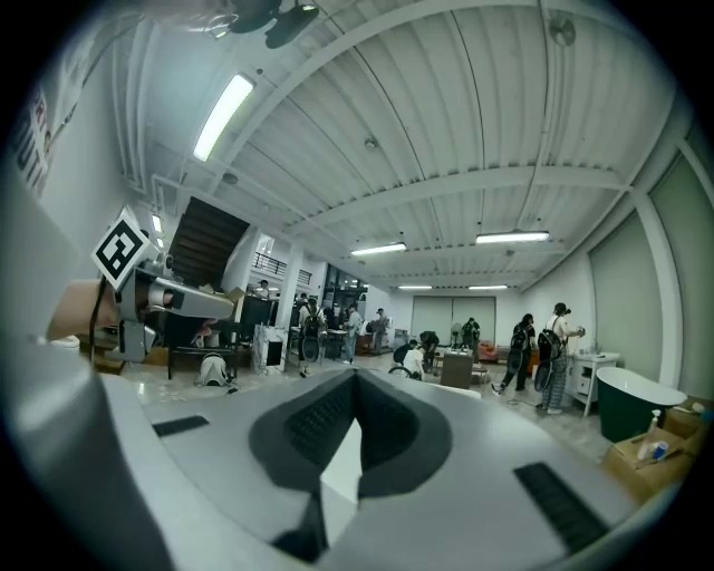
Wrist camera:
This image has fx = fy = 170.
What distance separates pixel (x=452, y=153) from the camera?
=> roughly 54.8 inches
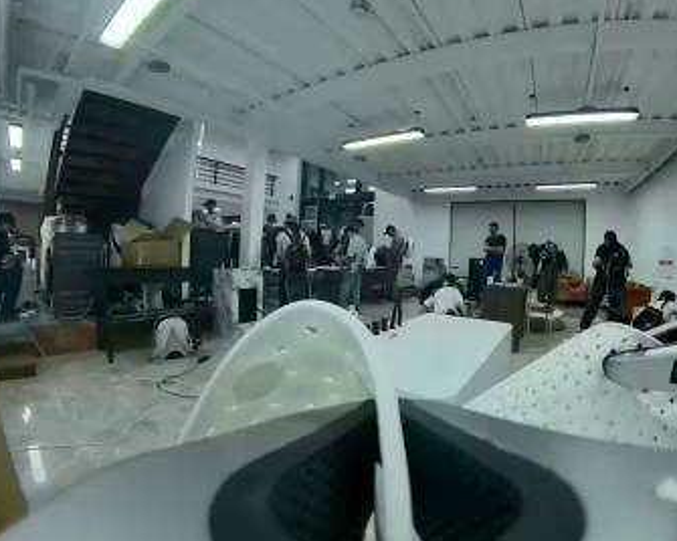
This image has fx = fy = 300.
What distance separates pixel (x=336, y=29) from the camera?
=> roughly 83.2 inches
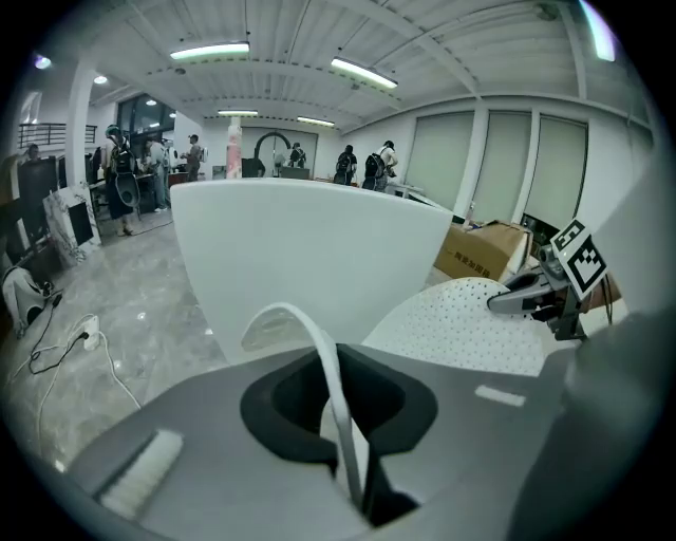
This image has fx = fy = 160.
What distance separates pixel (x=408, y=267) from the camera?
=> roughly 17.8 inches
